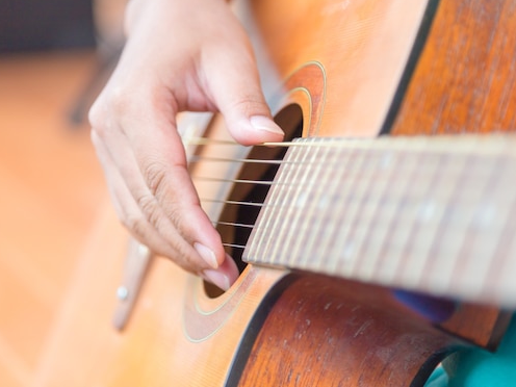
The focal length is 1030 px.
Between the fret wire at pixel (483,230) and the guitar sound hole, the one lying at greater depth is the guitar sound hole.
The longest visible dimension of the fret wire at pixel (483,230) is 5 centimetres.
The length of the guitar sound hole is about 10 centimetres.
